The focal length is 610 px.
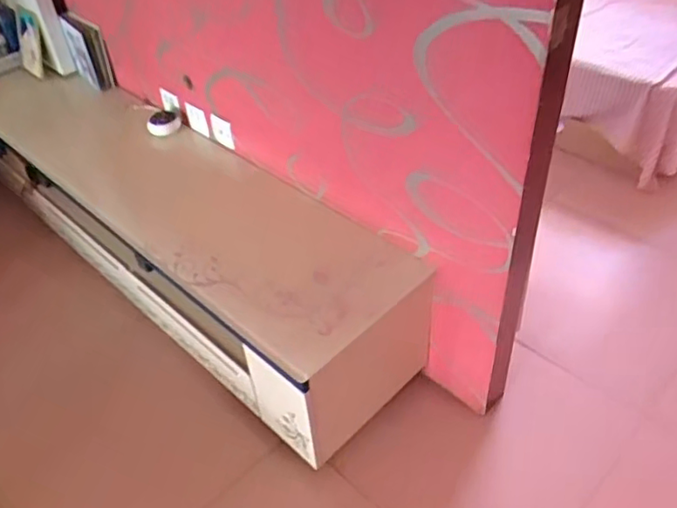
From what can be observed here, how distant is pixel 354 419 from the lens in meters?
1.436

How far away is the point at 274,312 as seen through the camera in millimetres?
1276

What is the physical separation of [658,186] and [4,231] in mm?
2189

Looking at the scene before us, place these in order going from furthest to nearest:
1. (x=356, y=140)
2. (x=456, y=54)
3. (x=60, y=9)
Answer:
(x=60, y=9), (x=356, y=140), (x=456, y=54)

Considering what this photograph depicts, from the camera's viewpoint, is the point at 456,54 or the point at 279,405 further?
the point at 279,405

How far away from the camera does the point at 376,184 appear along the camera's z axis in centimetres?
165.5

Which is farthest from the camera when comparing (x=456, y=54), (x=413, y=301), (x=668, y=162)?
(x=668, y=162)

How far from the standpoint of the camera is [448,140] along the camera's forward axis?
52.58 inches

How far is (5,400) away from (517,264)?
1701 millimetres

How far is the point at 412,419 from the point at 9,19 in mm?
1696

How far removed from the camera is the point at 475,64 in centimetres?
104.7

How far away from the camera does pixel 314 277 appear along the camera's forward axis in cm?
140.1

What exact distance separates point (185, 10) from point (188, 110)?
315 millimetres

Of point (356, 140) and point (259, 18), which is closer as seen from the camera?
point (259, 18)

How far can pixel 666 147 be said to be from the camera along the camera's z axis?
6.443 ft

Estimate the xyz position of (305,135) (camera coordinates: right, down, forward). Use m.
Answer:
(-0.084, -0.304, 1.585)

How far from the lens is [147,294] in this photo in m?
1.610

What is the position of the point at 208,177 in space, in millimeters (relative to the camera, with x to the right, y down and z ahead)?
(-290, -170, 1371)

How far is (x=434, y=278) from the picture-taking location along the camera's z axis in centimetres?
130.4

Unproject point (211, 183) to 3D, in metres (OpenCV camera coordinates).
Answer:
(-0.283, -0.156, 1.373)

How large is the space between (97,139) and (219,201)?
2.640 feet

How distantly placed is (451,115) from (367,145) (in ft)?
0.979

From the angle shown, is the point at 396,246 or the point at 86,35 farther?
the point at 86,35
